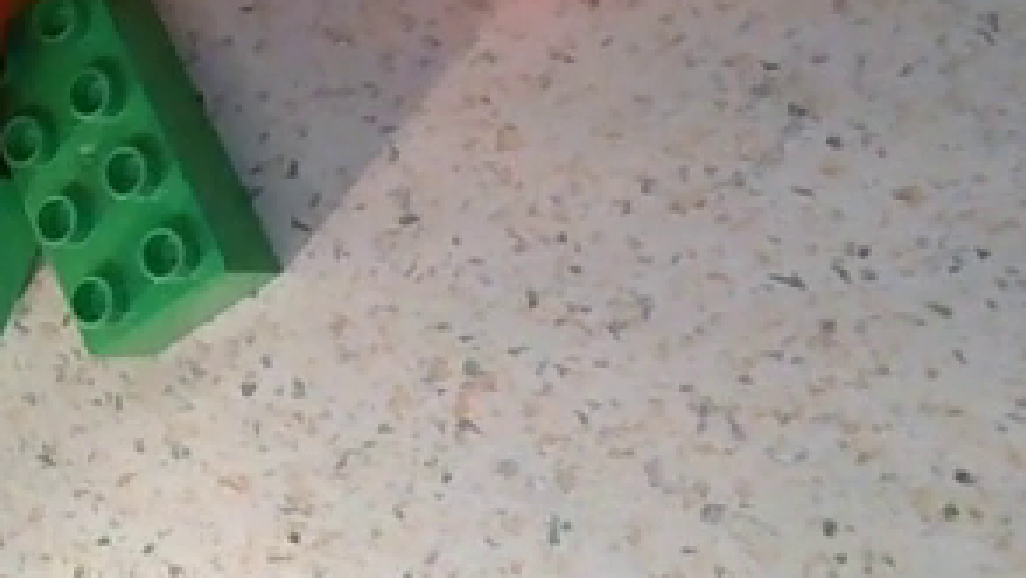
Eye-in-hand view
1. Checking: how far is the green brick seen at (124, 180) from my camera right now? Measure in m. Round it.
Approximately 0.23 m
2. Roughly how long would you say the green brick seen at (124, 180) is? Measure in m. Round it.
Approximately 0.06 m
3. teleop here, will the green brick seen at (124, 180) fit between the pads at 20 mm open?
No
